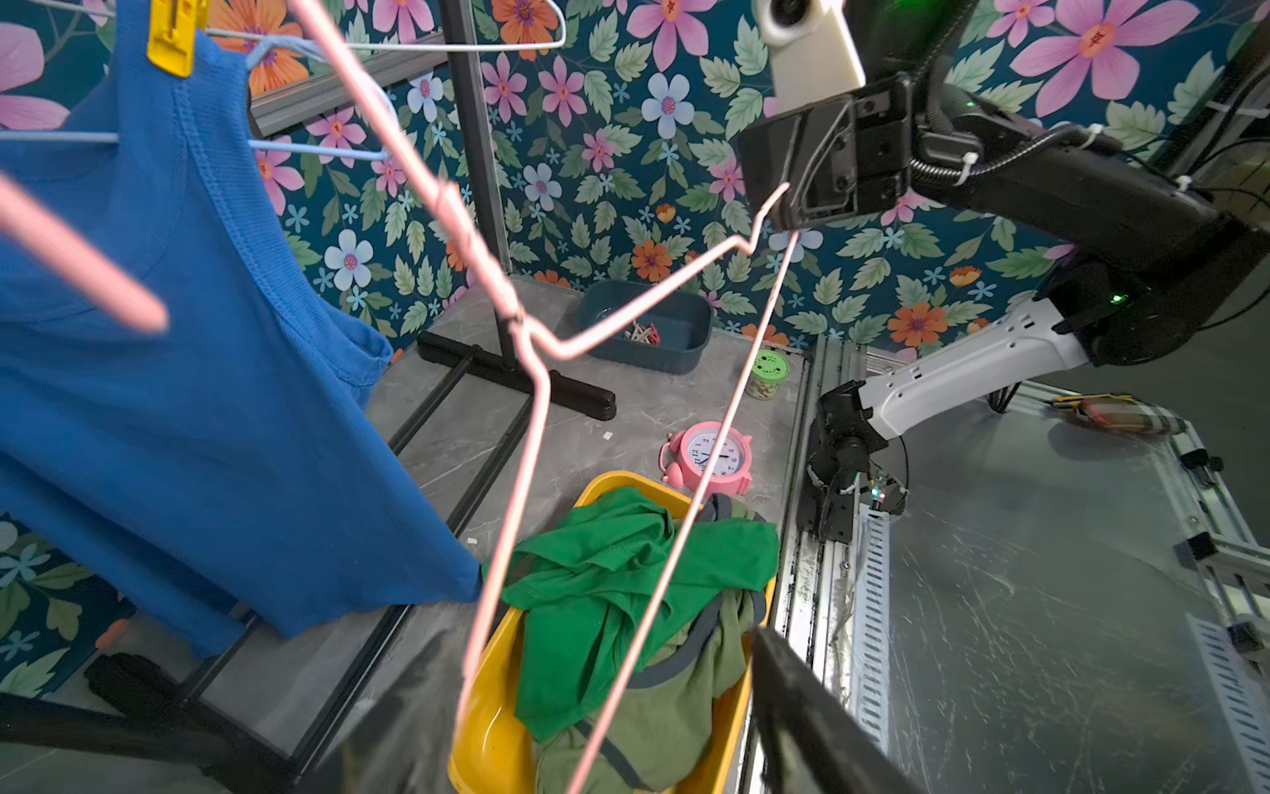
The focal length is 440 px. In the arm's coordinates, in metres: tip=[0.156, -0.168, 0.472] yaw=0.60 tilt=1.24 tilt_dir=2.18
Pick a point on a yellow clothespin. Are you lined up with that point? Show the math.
Yellow clothespin: at (178, 26)
Spot straight below the gripper: below the image
Error right in the image ~ -0.172 m
Error up in the image ~ 0.197 m
Image right, in the arm's axes = (cos(yaw), sin(yaw)) = (cos(0.60), sin(0.60)) = (0.825, 0.565)
Image up, in the arm's axes = (-sin(yaw), cos(yaw)) = (-0.565, 0.825)
Move = error right * image right + error up * image up = -0.172 * (0.825, 0.565) + 0.197 * (-0.565, 0.825) = (-0.253, 0.065) m
Target = tip + move = (0.156, -0.168) + (-0.253, 0.065) = (-0.097, -0.103) m
Distance to move = sqrt((-0.253)**2 + 0.065**2) = 0.261 m
Lined up (within 0.02 m)? 0.261 >= 0.02, so no
